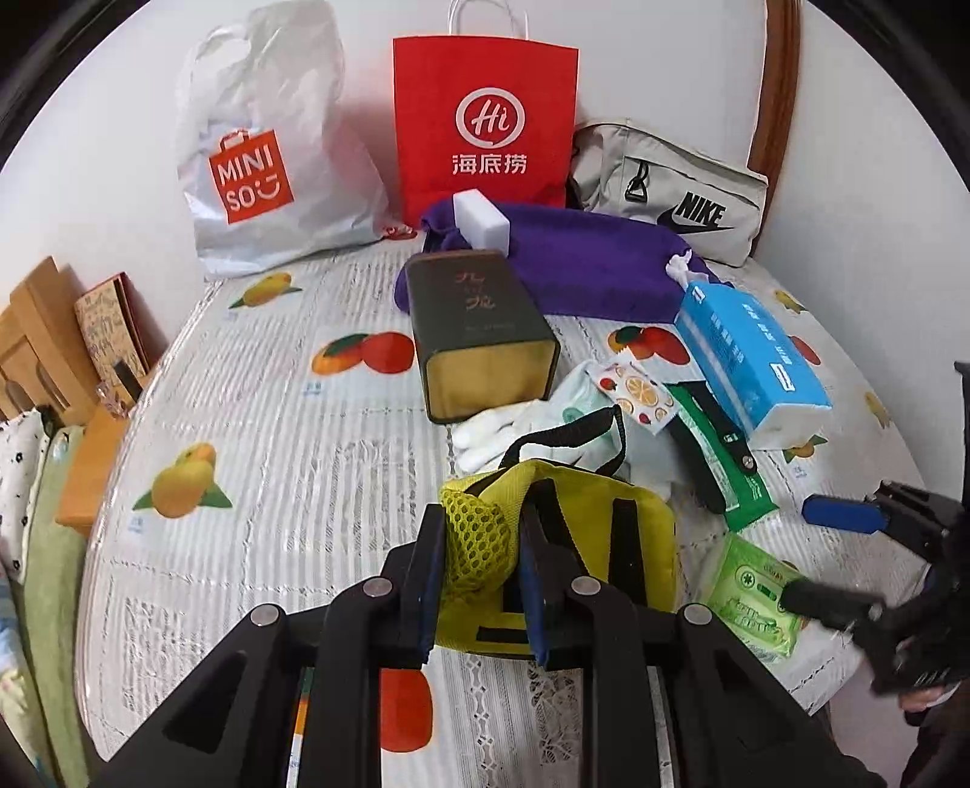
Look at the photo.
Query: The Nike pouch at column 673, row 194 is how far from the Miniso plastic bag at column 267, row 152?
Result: 50.4 cm.
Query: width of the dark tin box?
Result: 7.8 cm.
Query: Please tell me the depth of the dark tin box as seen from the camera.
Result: 20.0 cm.
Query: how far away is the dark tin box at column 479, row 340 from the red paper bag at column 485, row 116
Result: 35.4 cm.
